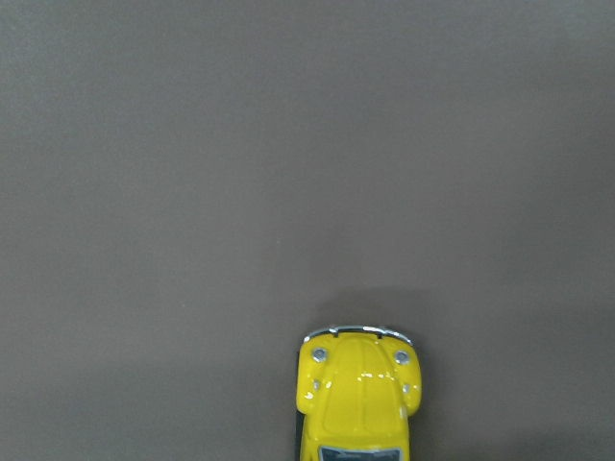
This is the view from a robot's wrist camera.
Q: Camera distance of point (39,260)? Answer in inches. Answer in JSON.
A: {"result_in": 7.0}
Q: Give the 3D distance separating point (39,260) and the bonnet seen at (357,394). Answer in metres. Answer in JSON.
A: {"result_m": 0.136}
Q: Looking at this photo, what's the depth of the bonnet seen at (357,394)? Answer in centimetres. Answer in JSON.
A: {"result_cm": 16.7}
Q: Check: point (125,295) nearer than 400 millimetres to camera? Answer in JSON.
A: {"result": true}
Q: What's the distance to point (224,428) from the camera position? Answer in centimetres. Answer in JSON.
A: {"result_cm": 19.4}
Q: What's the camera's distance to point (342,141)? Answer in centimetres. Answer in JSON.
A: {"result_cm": 17.7}
